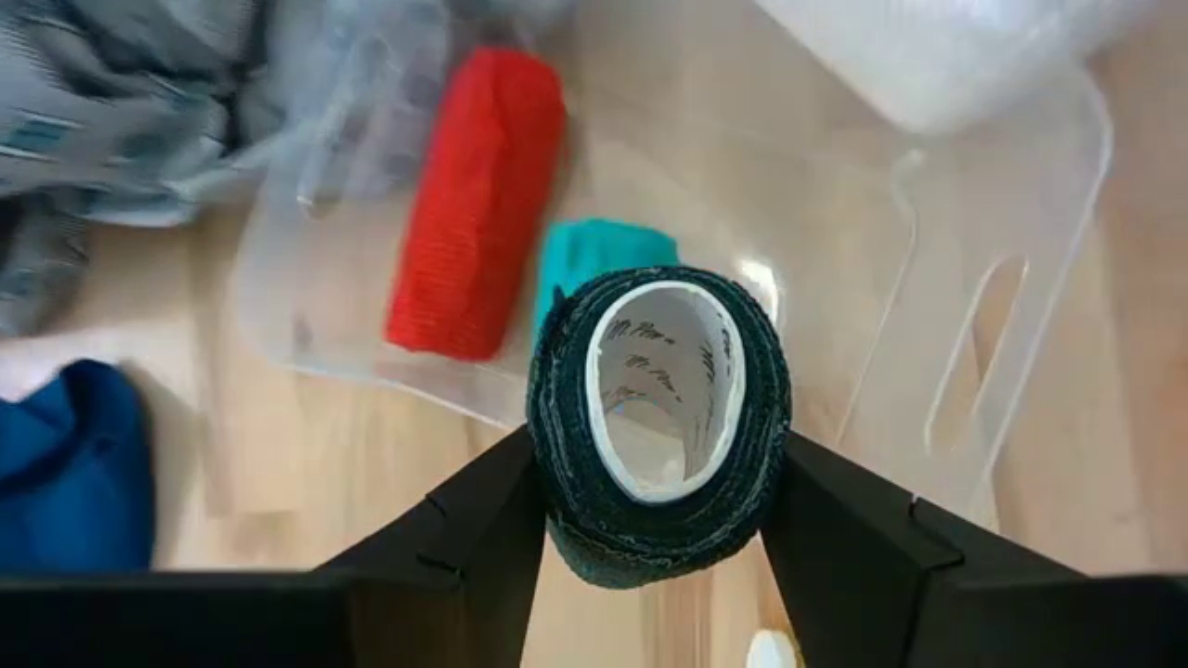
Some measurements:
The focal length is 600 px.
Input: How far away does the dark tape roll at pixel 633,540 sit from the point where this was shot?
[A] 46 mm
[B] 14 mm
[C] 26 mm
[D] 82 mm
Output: [D]
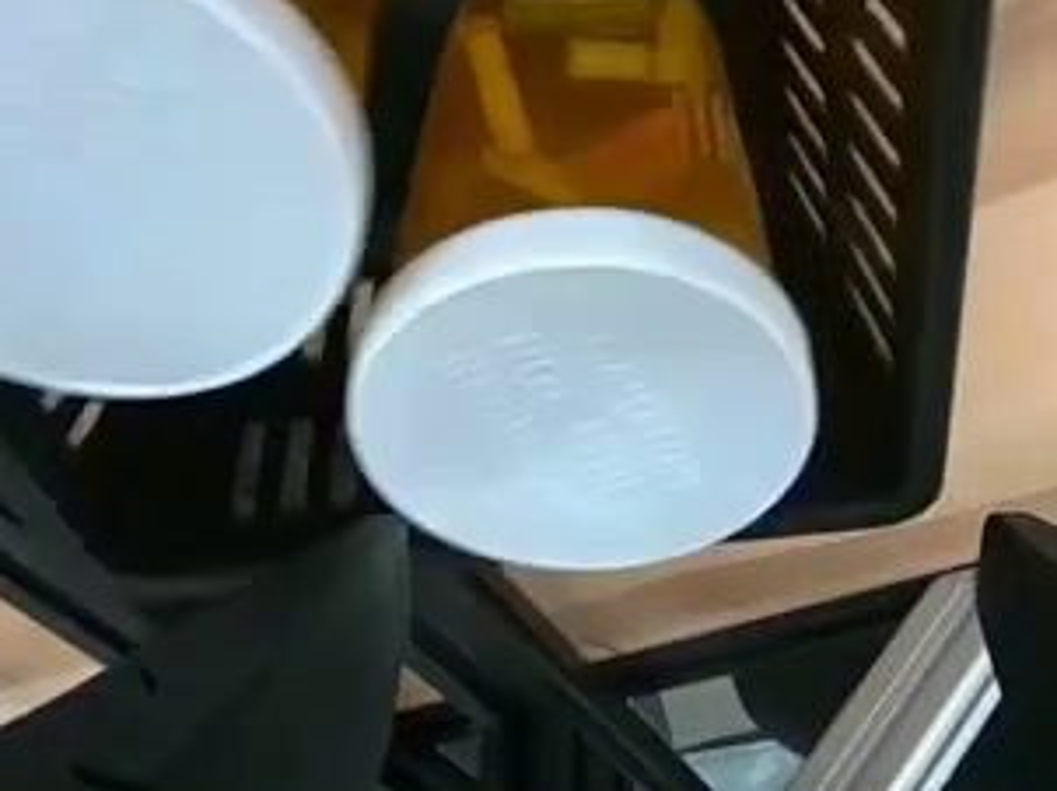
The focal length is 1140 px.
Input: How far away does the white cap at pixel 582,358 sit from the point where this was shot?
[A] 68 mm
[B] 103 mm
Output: [B]
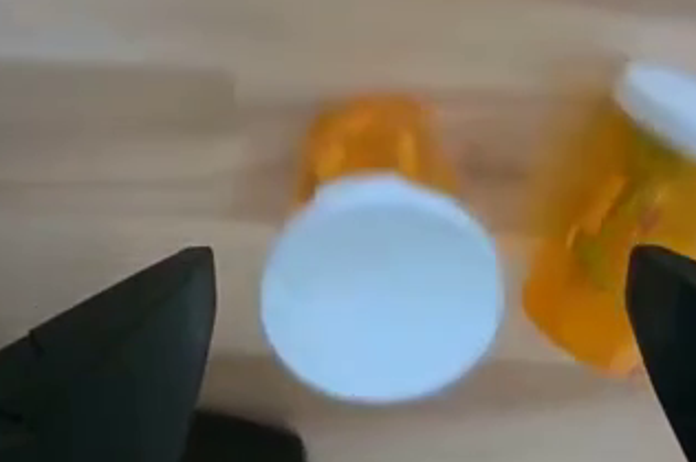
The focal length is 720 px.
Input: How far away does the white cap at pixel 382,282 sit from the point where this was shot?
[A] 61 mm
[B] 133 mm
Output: [B]
